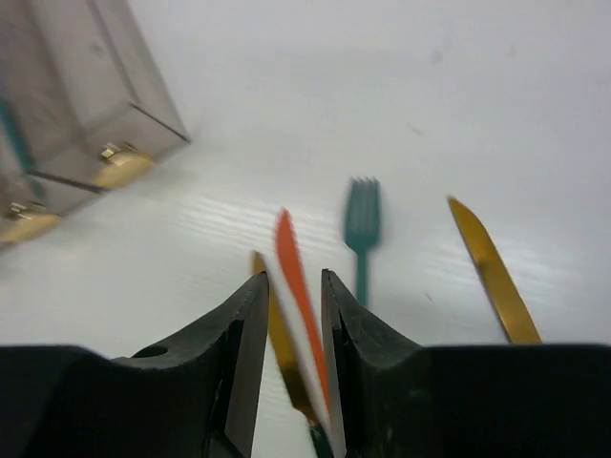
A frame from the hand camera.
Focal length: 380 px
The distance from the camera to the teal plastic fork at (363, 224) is 24 centimeters.
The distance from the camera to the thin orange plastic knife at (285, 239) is 25 centimeters.
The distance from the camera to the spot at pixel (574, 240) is 21 centimeters.
